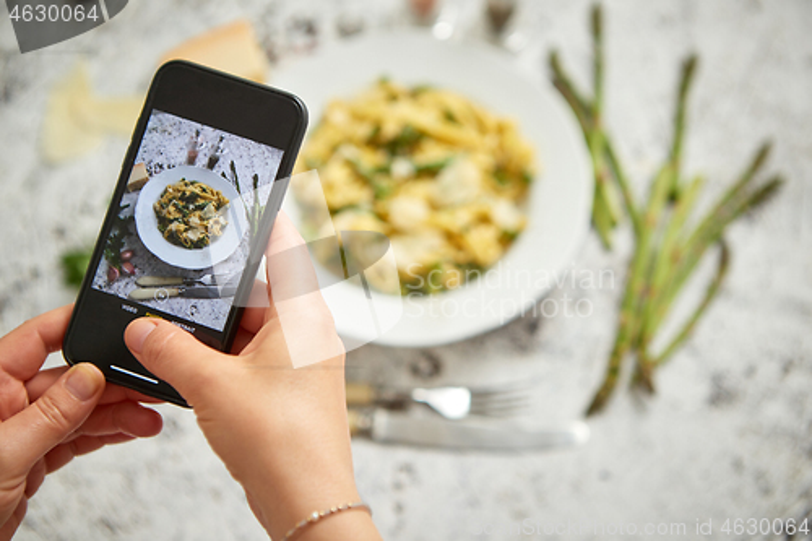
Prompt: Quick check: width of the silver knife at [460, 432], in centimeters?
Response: 2.0 cm

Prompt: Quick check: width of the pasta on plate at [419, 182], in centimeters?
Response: 18.9 cm

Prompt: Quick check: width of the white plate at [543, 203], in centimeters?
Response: 24.2 cm

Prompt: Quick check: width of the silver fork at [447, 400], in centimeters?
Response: 2.4 cm

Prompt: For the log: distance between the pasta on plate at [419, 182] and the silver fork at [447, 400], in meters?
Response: 0.177 m

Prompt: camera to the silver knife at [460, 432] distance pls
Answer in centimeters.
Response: 47.1 cm

